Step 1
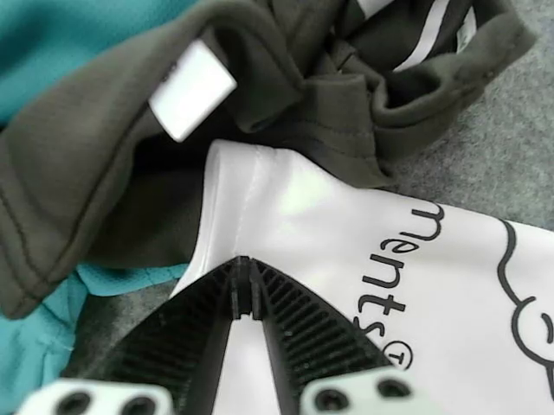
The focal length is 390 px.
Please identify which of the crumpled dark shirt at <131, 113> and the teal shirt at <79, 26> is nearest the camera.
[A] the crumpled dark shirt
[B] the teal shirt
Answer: A
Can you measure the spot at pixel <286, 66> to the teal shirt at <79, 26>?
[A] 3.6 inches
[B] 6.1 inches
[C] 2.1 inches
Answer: C
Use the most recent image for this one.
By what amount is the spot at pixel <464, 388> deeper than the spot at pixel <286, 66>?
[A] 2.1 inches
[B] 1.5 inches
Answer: A
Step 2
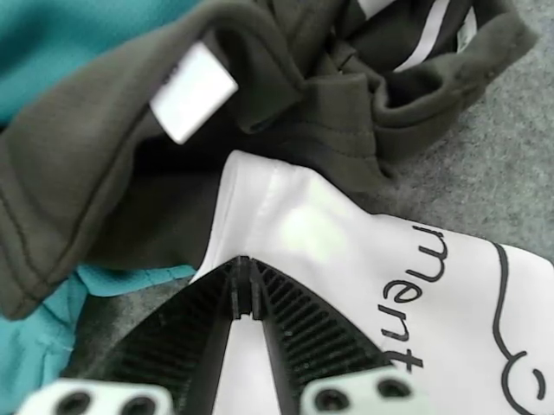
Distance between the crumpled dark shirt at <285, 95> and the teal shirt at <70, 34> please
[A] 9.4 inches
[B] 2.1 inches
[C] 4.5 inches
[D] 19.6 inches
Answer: B
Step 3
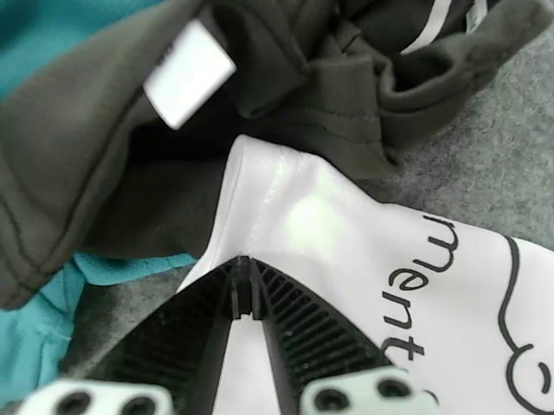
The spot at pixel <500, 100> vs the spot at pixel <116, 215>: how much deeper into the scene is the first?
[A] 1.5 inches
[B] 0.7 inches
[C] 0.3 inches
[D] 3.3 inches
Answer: A
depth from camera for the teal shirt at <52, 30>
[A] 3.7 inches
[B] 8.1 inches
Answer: A
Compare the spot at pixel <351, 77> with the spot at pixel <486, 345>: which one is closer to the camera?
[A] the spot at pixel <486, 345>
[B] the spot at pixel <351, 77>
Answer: B
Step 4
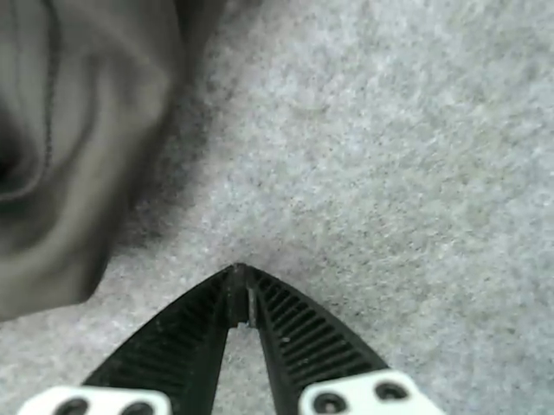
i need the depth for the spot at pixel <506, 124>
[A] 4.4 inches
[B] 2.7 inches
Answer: A
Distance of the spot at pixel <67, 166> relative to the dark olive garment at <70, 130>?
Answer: 0.3 inches
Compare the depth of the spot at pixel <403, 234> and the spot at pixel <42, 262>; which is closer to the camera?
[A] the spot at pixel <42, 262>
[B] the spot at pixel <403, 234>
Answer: A
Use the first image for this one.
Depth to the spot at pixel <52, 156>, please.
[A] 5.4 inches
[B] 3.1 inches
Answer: B
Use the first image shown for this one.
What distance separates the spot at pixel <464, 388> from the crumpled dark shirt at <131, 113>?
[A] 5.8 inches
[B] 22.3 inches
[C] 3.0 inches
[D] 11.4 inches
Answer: A
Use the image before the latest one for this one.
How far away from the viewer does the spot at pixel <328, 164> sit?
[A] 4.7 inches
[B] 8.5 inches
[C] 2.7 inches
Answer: A
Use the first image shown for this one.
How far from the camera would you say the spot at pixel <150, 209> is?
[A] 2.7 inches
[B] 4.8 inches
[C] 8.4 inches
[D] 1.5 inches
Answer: B
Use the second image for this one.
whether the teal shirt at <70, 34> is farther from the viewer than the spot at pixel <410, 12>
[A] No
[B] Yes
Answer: A
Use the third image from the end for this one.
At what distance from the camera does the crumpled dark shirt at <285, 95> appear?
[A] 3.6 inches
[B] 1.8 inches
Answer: A
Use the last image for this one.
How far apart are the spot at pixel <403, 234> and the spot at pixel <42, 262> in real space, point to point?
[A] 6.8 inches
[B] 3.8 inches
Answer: B
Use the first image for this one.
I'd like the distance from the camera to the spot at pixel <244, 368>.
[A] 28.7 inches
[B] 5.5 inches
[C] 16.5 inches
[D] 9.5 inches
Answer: B
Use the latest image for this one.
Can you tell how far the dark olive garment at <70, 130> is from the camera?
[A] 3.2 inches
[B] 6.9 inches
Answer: A
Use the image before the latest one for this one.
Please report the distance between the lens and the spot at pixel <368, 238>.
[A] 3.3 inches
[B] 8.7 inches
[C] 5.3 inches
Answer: C
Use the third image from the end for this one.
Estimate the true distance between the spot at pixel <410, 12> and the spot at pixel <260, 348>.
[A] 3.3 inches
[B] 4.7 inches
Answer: B
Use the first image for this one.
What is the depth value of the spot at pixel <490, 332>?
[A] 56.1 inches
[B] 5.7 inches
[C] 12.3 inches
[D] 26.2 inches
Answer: B
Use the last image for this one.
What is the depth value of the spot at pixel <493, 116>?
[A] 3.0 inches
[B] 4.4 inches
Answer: B
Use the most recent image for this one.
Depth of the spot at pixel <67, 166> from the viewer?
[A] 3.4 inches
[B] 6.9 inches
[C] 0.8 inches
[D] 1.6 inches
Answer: A
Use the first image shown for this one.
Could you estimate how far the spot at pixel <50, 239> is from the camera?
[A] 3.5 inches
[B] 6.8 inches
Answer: A
